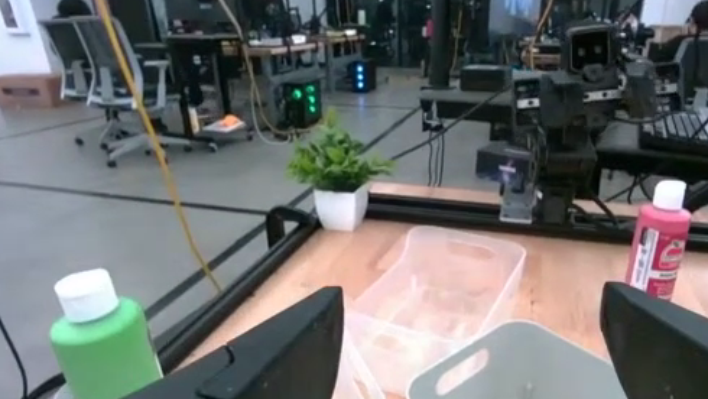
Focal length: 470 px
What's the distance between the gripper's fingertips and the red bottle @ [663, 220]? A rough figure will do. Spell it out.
four hundred sixteen millimetres
